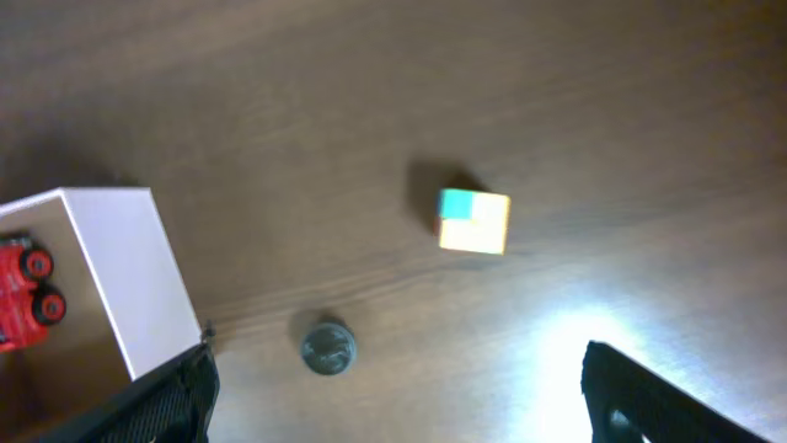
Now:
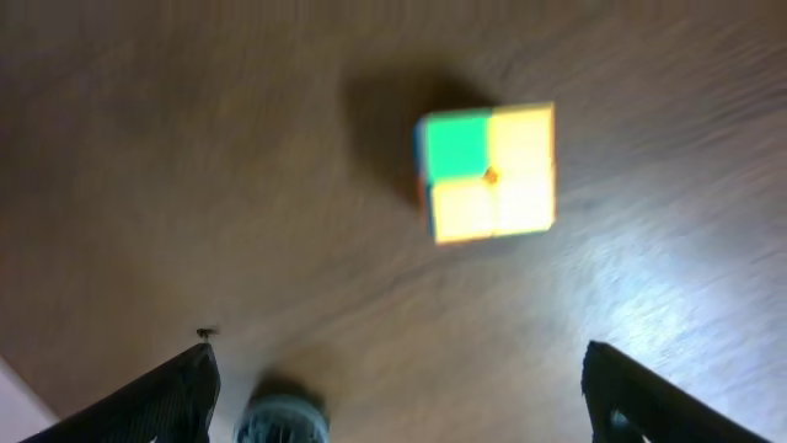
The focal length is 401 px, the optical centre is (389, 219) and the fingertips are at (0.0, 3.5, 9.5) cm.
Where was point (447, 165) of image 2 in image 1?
[452, 212]
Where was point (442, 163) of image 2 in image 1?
[450, 210]
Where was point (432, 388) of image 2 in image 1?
[420, 343]
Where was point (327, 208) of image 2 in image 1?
[385, 223]
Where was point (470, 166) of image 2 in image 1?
[463, 215]
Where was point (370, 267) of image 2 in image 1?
[400, 261]
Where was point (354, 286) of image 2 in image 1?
[388, 270]
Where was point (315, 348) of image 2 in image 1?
[356, 303]
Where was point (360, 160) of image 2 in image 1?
[409, 203]
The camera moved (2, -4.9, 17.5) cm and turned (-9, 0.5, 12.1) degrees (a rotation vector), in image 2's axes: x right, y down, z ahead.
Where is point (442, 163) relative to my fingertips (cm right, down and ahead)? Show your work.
In image 1: (450, 210)
Lens distortion: small
Corrected for the turn = (450, 210) rotated by (9, -0.5, -12.1) degrees = (438, 134)
Shift in y = 134 − 163 = -29 px
Pixels from centre = 134 − 219 = -85 px
Depth = (focal length × move down − pixels from centre × move ahead) ÷ shift = (401 × (-4.9) − (-85) × 17.5) ÷ (-29) = (-1964.9 − (-1487.5)) ÷ (-29) = -477.4 ÷ (-29) = 16.5 cm
Right of the camera = (x − centre x) × depth ÷ focal length = (442 − 389) × 16.5 ÷ 401 = 2.2 cm
Down from the camera = (y − centre y) × depth ÷ focal length = (163 − 219) × 16.5 ÷ 401 = -2.3 cm
From the fingertips = (right, down, depth) − fingertips = (2.2, -2.3, 16.5) − (0.0, 3.5, 9.5) = (2.2, -5.8, 7.0) cm
If I closed now, would that point be between the fingertips? no
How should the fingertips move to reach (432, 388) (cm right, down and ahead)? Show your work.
In image 1: (420, 343)
Lens distortion: small
Corrected for the turn = (420, 343) rotated by (9, -0.5, -12.1) degrees = (433, 269)
Shift in y = 269 − 388 = -119 px
Pixels from centre = 269 − 219 = 50 px
Depth = (focal length × move down − pixels from centre × move ahead) ÷ shift = (401 × (-4.9) − 50 × 17.5) ÷ (-119) = (-1964.9 − 875) ÷ (-119) = -2839.9 ÷ (-119) = 23.9 cm
Right of the camera = (x − centre x) × depth ÷ focal length = (432 − 389) × 23.9 ÷ 401 = 2.6 cm
Down from the camera = (y − centre y) × depth ÷ focal length = (388 − 219) × 23.9 ÷ 401 = 10.1 cm
From the fingertips = (right, down, depth) − fingertips = (2.6, 10.1, 23.9) − (0.0, 3.5, 9.5) = (2.6, 6.6, 14.4) cm
If I closed now, would that point be between the fingertips? no
